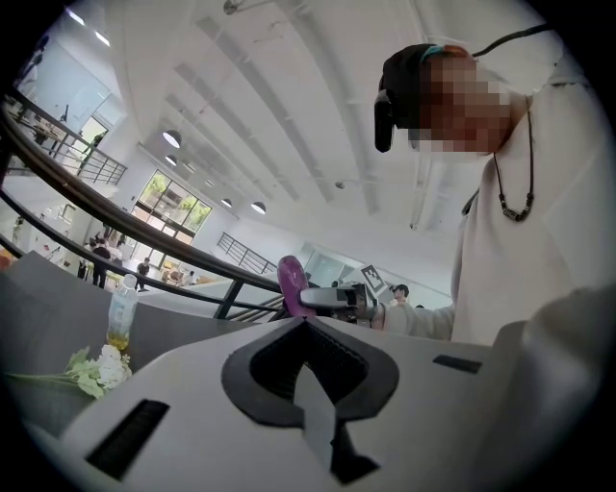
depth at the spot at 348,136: 2.09 meters
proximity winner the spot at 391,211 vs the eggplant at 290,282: the eggplant at 290,282
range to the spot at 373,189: 3.18 meters
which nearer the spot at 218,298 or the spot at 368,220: the spot at 218,298
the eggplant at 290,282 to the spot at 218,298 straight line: 0.80 meters
